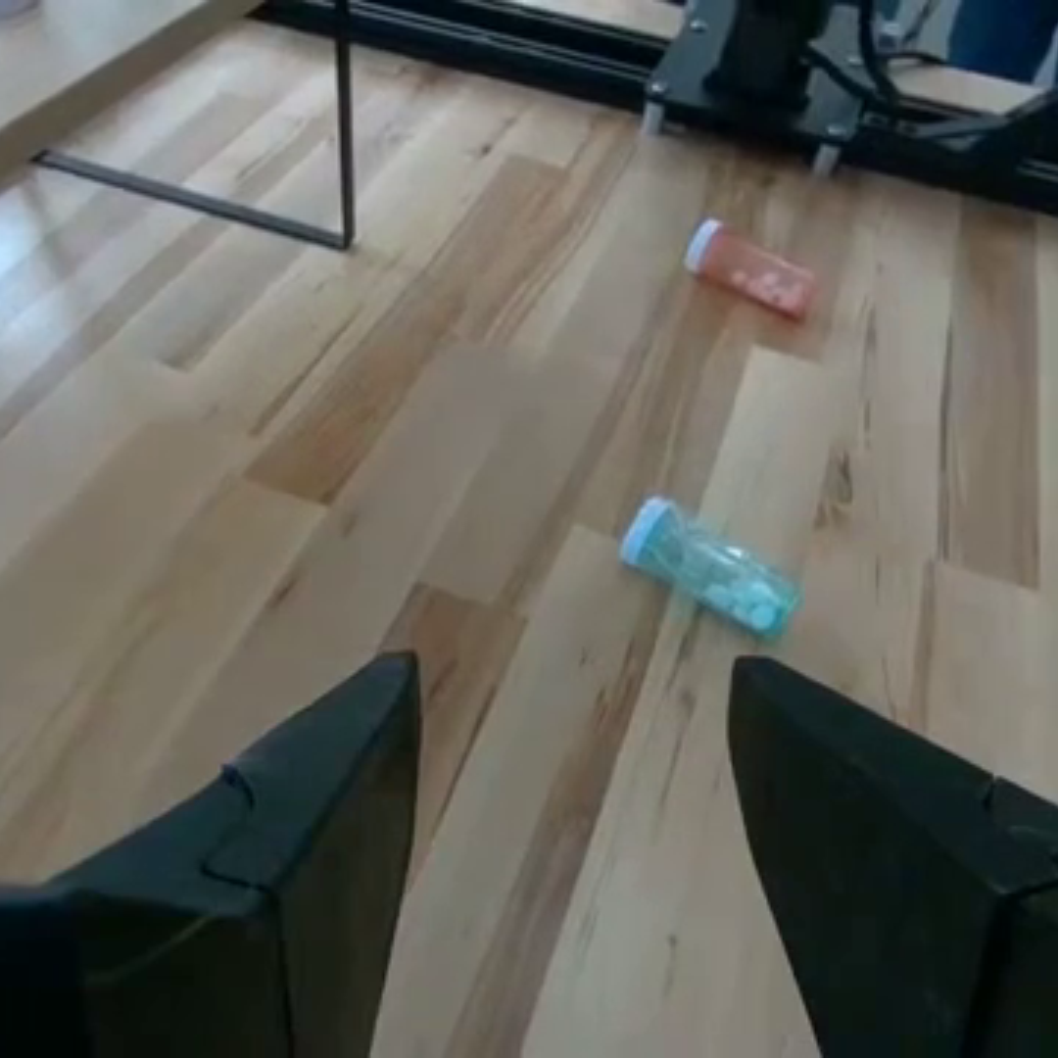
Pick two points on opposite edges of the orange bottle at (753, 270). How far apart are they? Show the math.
Real size ≈ 6.5 cm
Edge pixels: (691, 240), (810, 299)
Size in pixels = √((810 - 691)² + (299 - 240)²) = 133 px
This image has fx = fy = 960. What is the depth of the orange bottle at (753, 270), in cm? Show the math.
Depth = focal length × real size / size in pixels = 960 × 6.5 / 133 = 46.9 cm
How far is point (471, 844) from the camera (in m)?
0.282
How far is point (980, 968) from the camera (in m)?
0.063
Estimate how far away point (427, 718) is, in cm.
30.9
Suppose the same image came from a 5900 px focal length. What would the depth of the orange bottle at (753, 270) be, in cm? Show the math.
Depth = focal length × real size / size in pixels = 5900 × 6.5 / 133 = 288.3 cm
